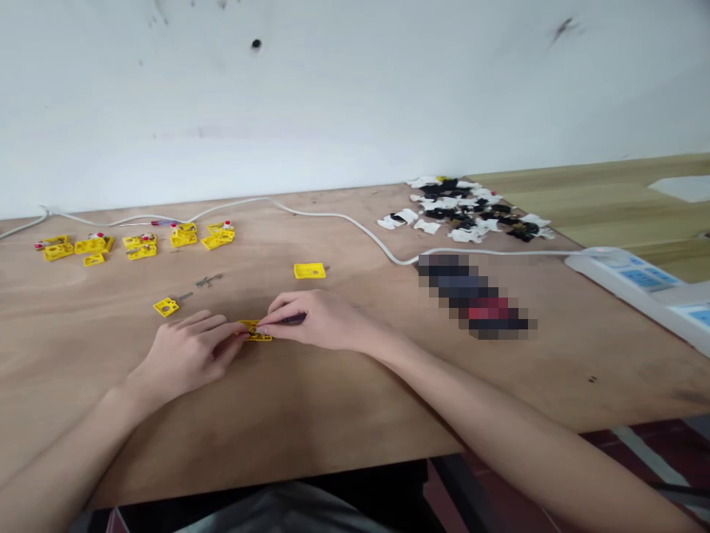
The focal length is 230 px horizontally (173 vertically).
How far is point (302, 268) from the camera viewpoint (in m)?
0.389

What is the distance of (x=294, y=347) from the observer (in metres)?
0.303

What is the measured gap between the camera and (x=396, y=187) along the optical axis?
0.646 meters

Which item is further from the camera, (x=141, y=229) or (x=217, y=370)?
(x=141, y=229)

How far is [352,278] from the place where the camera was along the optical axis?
0.410m

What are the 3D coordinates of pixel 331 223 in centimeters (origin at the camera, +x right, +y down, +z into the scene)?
(-4.8, -11.7, 49.8)

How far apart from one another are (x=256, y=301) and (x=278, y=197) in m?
0.352

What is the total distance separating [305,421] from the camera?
25.2cm

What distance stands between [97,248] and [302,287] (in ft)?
1.307

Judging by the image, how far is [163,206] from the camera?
42.3cm

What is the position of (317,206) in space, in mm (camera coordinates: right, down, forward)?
(-80, -179, 534)

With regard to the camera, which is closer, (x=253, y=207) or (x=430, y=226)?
(x=253, y=207)

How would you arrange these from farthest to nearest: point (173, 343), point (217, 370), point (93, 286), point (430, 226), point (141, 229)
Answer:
point (430, 226)
point (141, 229)
point (93, 286)
point (217, 370)
point (173, 343)

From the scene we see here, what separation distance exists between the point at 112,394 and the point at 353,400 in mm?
263

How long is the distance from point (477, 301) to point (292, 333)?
271 millimetres

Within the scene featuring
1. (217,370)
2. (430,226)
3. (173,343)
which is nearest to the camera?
(173,343)

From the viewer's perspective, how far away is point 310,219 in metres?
0.494

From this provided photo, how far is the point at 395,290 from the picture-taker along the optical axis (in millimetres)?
421

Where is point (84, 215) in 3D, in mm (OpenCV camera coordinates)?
(-578, -154, 350)

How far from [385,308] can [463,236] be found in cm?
26.0

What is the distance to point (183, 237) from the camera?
36.3 cm

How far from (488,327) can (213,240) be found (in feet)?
1.469
